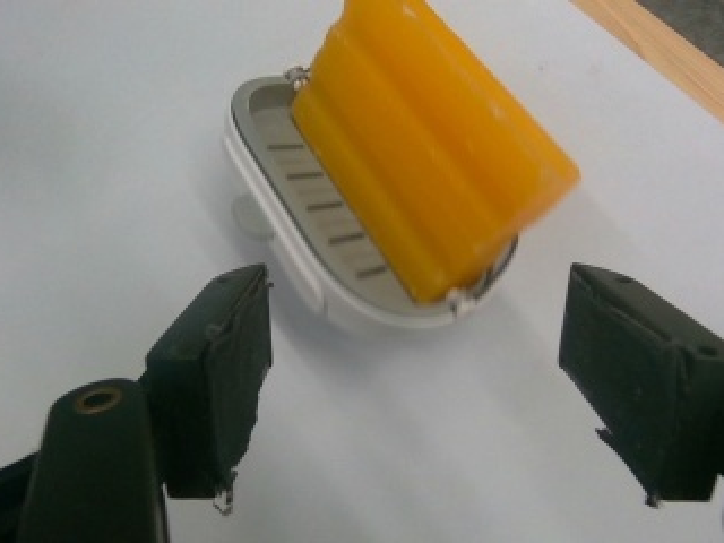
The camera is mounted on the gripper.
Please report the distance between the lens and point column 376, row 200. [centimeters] The camera is 19.0 cm from point column 376, row 200.
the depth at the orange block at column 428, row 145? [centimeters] 17.5 cm from the camera.
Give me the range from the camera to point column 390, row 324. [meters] 0.181 m or so.
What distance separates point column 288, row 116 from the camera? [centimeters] Depth: 21.3 cm.
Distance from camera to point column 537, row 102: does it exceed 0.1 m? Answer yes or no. yes
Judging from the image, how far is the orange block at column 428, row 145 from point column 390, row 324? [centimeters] 6.6 cm
